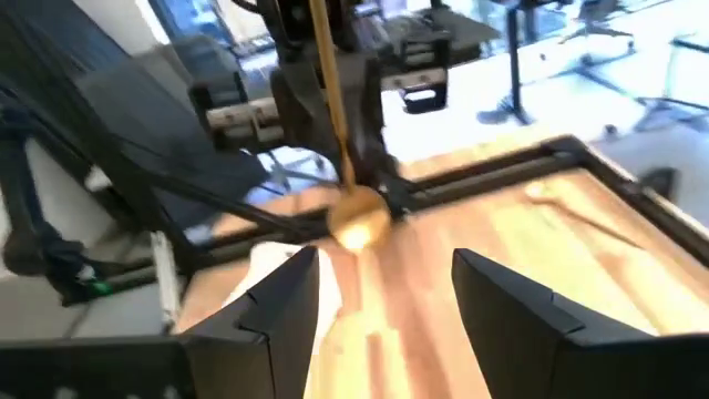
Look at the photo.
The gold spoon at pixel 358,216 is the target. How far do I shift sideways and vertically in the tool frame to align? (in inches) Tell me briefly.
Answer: Go 0.5 inches left and 1.3 inches down.
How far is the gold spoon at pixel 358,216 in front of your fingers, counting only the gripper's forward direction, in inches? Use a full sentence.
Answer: The remaining forward travel before the fingers are even with the gold spoon at pixel 358,216 is 4.3 inches.
